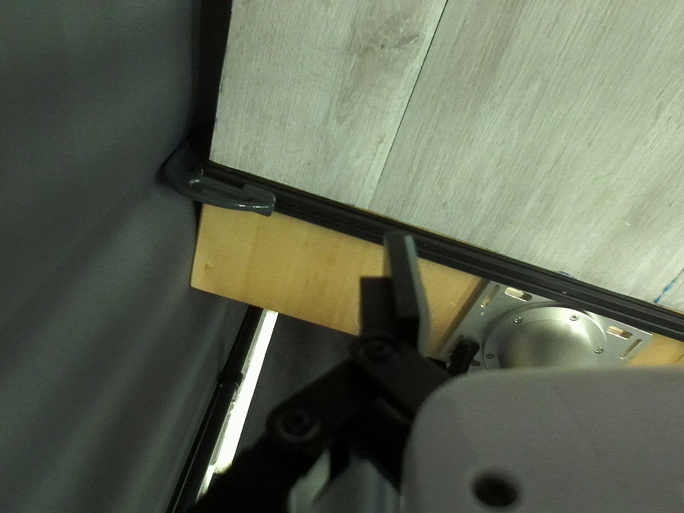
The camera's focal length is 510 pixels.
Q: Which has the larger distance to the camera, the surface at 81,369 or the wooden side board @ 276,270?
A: Farther: the wooden side board @ 276,270
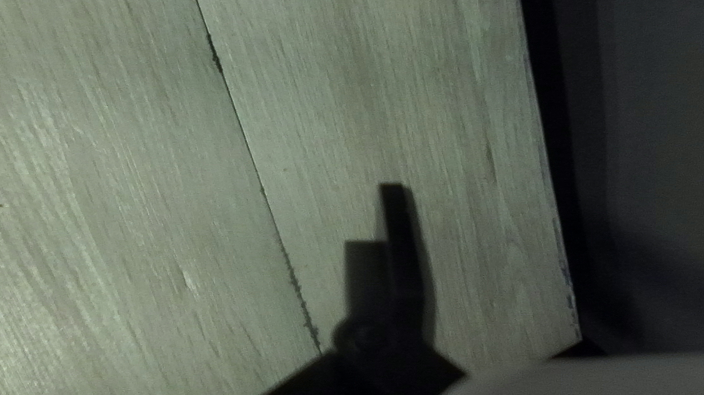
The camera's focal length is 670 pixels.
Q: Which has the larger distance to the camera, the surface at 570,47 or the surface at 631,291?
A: Farther: the surface at 631,291
